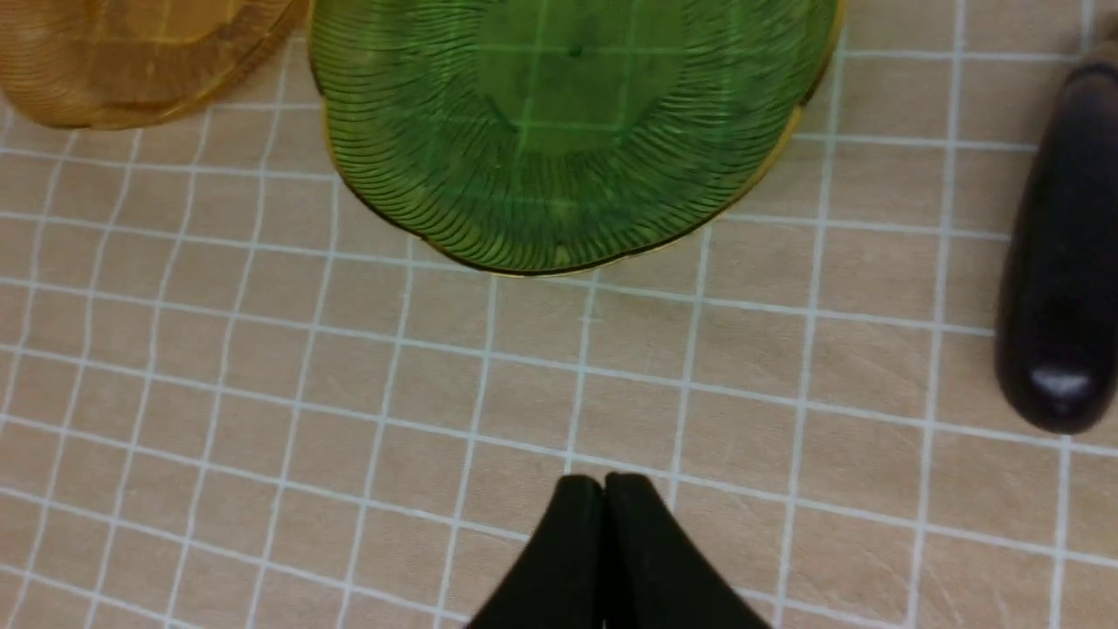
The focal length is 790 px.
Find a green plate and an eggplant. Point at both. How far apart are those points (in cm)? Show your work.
Green plate: pixel (559, 148), depth ≈ 38.0 cm
Eggplant: pixel (1061, 263), depth ≈ 27.5 cm
Gap in the image plane ≈ 18.7 cm
Depth gap = 38.0 − 27.5 = 10.5 cm
Total distance = √(gap in the image plane² + depth gap²) = √(18.7² + 10.5²) = 21.4 cm
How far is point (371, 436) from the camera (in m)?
0.380
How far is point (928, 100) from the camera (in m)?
0.337
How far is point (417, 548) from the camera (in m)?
0.363
